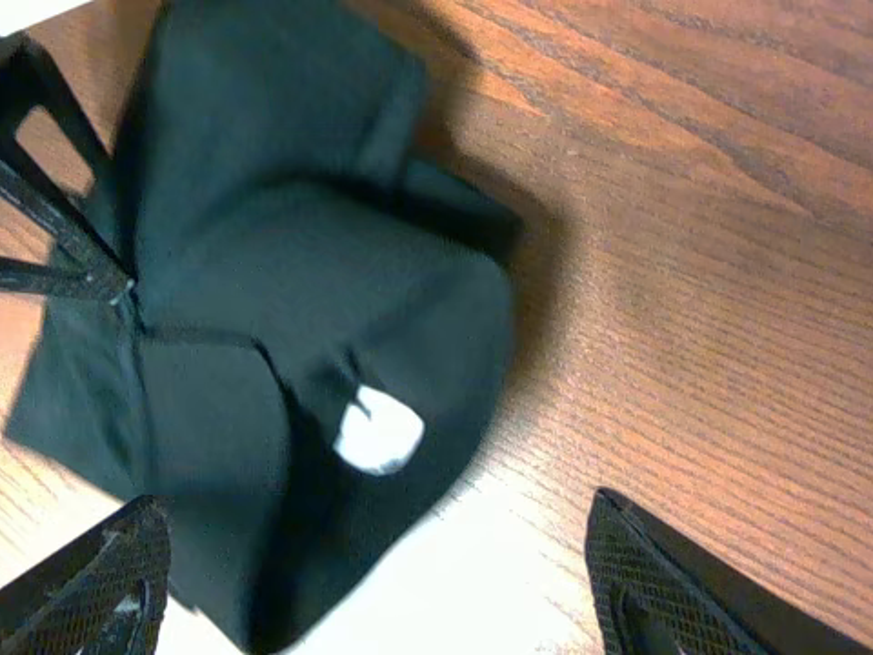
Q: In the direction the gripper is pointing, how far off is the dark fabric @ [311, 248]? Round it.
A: 0.15 meters
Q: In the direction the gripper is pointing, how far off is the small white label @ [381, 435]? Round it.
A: 0.13 meters
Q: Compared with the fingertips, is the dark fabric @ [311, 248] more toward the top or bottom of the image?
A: Top
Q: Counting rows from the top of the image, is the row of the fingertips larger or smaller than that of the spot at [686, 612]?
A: Smaller
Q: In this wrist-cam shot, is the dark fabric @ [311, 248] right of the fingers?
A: No
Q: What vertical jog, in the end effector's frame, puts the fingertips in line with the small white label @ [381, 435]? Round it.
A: Down 0.07 meters
